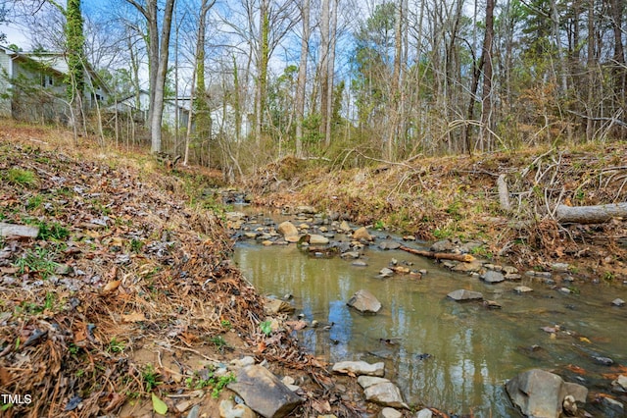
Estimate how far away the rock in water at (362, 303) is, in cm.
392.4
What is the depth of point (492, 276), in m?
4.879
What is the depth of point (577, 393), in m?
2.346
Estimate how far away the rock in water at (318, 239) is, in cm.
693.8
